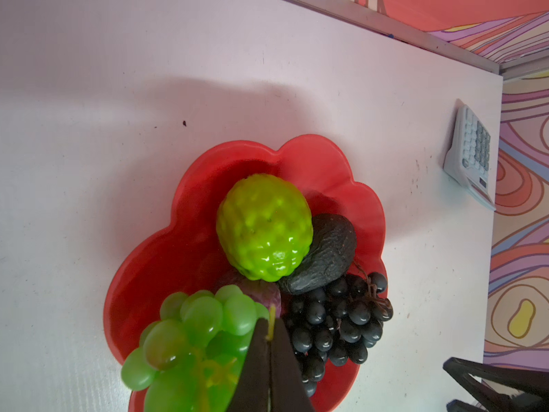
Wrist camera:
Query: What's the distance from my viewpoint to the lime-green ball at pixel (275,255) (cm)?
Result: About 15.3 cm.
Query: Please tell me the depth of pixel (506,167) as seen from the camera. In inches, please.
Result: About 21.3 in.
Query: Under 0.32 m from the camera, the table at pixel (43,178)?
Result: Yep.
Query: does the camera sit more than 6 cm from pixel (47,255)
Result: Yep.
